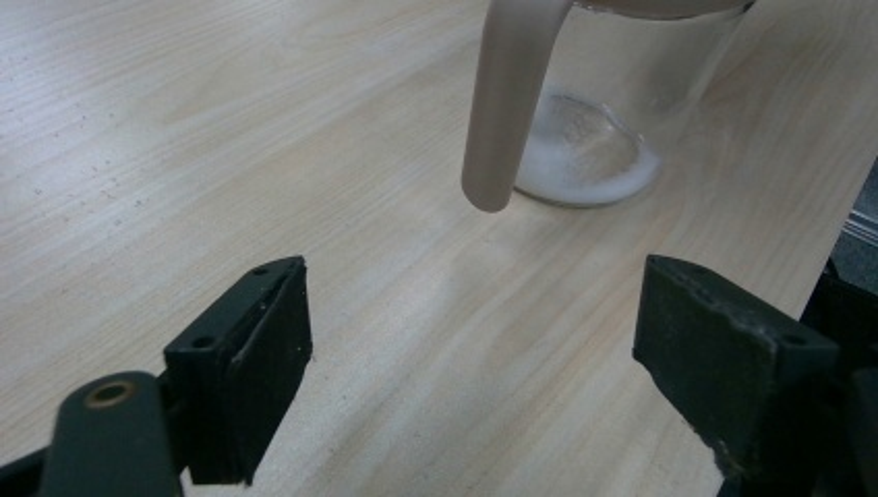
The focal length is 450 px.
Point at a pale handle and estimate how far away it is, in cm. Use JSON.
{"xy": [522, 23], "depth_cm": 10.2}
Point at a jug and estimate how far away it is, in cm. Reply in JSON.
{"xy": [599, 85], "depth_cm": 14.4}
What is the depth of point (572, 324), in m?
0.150
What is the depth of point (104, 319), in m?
0.145
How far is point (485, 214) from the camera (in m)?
0.177
